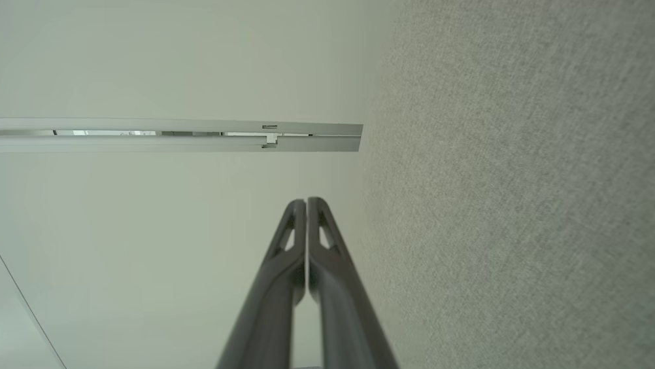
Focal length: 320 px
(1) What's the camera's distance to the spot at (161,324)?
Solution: Its depth is about 1082 millimeters.
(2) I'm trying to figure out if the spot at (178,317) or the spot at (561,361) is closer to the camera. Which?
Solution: Closer: the spot at (561,361)
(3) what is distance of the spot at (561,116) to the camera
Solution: 150 millimeters from the camera.
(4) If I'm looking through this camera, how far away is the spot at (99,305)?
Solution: It's about 987 millimeters away.
